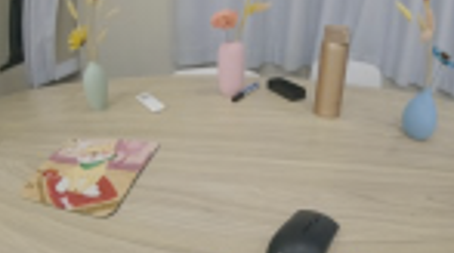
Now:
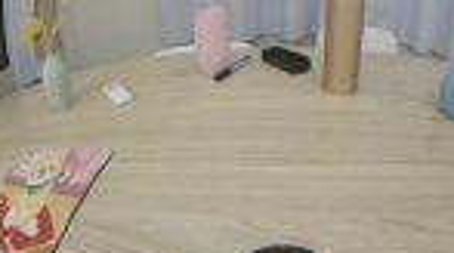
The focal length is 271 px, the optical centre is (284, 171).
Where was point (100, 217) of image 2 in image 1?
[158, 184]
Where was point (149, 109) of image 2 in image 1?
[183, 117]
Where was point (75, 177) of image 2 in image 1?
[130, 158]
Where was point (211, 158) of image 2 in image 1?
[237, 153]
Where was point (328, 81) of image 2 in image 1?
[318, 107]
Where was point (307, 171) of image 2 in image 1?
[301, 164]
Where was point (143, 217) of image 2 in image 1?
[193, 184]
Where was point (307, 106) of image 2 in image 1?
[302, 125]
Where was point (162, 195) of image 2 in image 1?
[205, 173]
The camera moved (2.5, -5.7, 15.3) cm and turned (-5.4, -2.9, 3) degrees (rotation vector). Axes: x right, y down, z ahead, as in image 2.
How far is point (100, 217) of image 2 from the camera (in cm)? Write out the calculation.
Same point in image 1: (158, 184)
Lens distortion: too large to triangulate
Depth ≈ 23.6 cm
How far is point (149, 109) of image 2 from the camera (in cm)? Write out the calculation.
Same point in image 1: (183, 117)
Lens distortion: too large to triangulate
Depth ≈ 41.6 cm
